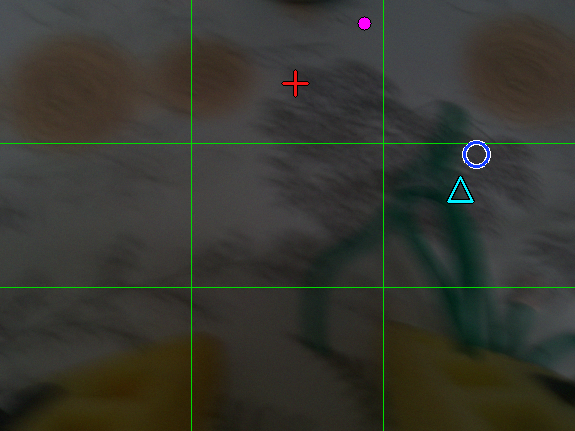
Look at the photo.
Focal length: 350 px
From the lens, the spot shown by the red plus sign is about four inches away.
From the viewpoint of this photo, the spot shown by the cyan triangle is four inches away.
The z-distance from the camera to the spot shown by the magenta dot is five inches.
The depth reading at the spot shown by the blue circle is four inches.
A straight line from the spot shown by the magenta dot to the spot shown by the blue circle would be two inches long.
